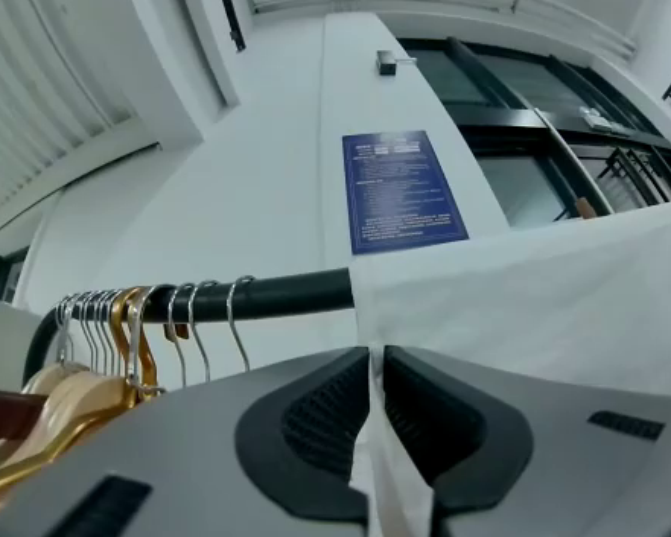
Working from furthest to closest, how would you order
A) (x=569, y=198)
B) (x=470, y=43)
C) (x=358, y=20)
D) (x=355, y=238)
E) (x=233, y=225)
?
(x=470, y=43), (x=358, y=20), (x=569, y=198), (x=233, y=225), (x=355, y=238)

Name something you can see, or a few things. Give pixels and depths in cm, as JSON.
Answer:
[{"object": "rail", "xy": [277, 292], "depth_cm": 13.7}, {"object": "blue notice", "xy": [402, 187], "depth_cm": 59.6}]

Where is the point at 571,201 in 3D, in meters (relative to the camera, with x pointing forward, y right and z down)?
(0.913, 1.412, -0.363)

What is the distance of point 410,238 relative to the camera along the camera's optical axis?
0.538m

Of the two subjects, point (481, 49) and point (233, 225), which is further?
point (481, 49)

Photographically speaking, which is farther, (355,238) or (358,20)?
(358,20)

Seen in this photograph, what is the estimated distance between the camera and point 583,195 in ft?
2.715

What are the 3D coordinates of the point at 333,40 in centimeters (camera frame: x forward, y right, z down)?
(116.5, -8.5, -157.7)

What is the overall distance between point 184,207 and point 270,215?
1.109ft

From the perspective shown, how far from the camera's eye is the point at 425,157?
63.1 cm

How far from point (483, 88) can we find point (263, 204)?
2282mm

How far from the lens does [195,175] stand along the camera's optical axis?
0.769 meters

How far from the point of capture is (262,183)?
0.691 metres

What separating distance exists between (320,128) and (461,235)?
0.621 m

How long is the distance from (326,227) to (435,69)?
2.562m

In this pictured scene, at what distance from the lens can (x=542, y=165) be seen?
107.4 cm

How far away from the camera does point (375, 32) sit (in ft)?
3.908

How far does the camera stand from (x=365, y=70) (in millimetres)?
908
